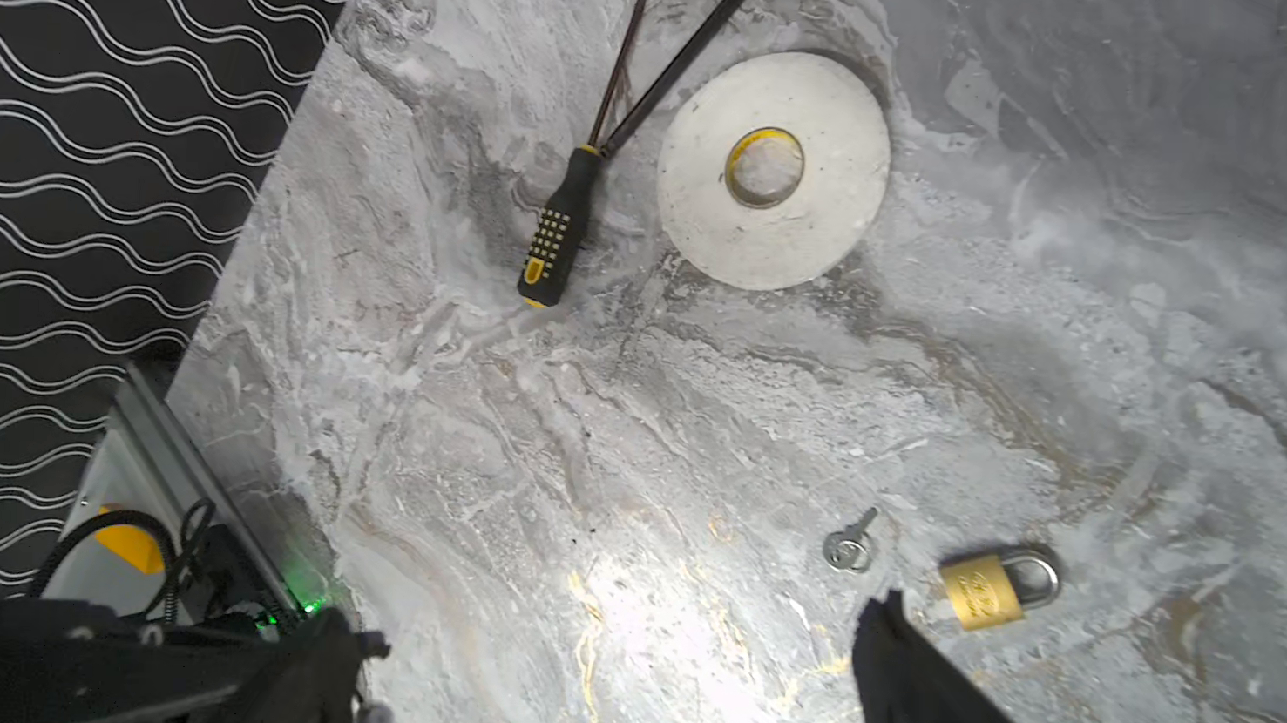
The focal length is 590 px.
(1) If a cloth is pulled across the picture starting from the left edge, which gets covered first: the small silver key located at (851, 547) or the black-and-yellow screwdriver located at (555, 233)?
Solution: the black-and-yellow screwdriver
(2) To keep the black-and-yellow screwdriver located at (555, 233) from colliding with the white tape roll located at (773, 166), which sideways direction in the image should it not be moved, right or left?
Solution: right
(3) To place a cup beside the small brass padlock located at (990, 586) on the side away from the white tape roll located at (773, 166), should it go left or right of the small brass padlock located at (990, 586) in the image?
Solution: right
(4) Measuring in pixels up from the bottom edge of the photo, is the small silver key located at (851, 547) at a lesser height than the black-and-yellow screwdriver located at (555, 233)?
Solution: yes
